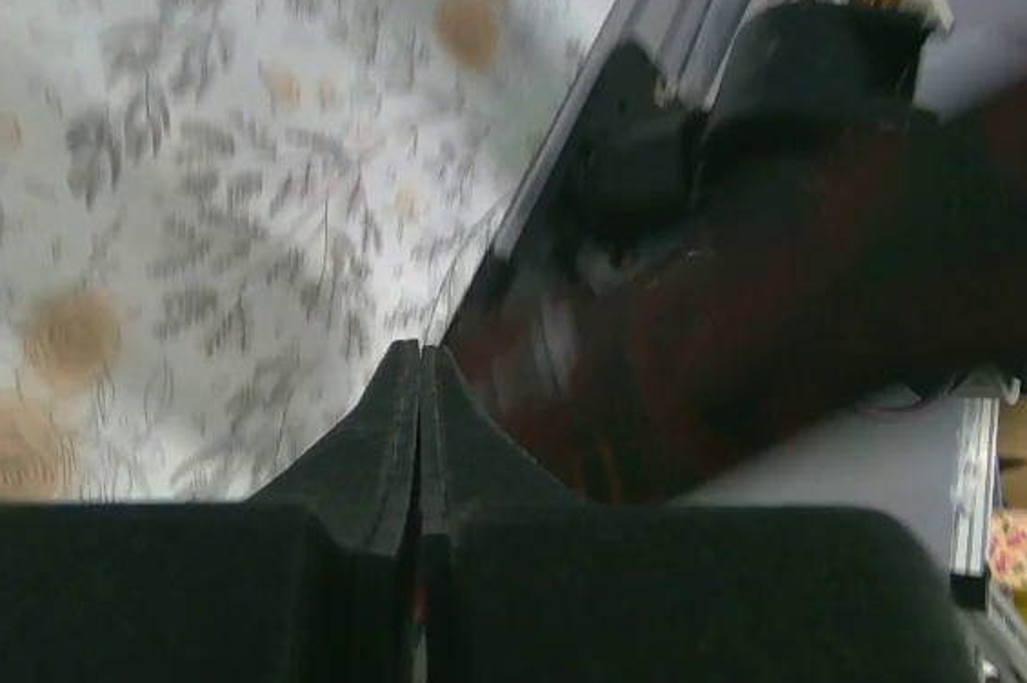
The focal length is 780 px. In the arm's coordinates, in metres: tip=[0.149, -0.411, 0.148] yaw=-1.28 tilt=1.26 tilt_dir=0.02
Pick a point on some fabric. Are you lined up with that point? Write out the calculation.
Fabric: at (119, 71)
Spot straight below the gripper: (163, 411)
Gap right in the picture ≈ -0.027 m
Gap up in the picture ≈ 0.107 m
Picture right, in the arm's axes = (cos(yaw), sin(yaw)) = (cos(-1.28), sin(-1.28)) = (0.287, -0.958)
Picture up, in the arm's axes = (-sin(yaw), cos(yaw)) = (0.958, 0.287)
Move = gap right × picture right + gap up × picture up = -0.027 × (0.287, -0.958) + 0.107 × (0.958, 0.287) = (0.095, 0.057) m
Goal = tip + move = (0.149, -0.411) + (0.095, 0.057) = (0.244, -0.354) m
Length of the move = √(0.095² + 0.057²) = 0.111 m
Lined up (within 0.02 m)? 0.111 ≥ 0.02, so no
